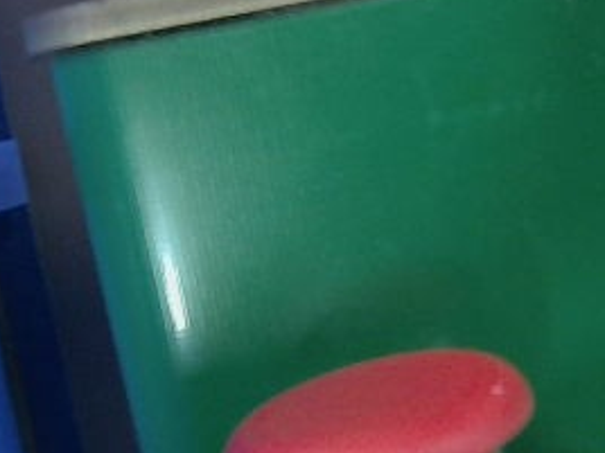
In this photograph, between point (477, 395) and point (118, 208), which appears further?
point (118, 208)

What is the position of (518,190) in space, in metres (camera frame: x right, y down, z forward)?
(0.032, -0.005, 0.154)

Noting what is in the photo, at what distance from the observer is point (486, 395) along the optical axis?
0.434 feet

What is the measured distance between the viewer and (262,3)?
150 mm

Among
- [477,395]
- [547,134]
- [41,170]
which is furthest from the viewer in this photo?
[41,170]

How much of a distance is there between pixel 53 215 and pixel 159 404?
75 mm

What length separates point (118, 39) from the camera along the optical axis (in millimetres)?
152

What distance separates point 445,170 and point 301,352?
3.5 cm

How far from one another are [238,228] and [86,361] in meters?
0.084

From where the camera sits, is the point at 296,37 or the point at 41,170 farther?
the point at 41,170

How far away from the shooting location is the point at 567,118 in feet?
0.498

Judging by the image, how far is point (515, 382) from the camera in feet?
0.448

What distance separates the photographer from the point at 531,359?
15.8 centimetres

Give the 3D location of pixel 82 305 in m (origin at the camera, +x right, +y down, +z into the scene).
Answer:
(-0.046, 0.017, 0.224)

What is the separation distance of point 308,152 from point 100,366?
0.094m

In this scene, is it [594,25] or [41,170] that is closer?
[594,25]

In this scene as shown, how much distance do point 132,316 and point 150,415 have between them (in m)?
0.016

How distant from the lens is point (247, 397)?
0.159 m

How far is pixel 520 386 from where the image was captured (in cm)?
13.6

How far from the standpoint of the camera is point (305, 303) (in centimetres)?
15.7

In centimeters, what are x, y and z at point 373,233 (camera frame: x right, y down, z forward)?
(1.1, 0.1, 15.5)

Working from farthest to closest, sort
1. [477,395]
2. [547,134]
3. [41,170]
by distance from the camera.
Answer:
[41,170]
[547,134]
[477,395]

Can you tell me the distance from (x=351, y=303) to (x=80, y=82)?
0.166 feet
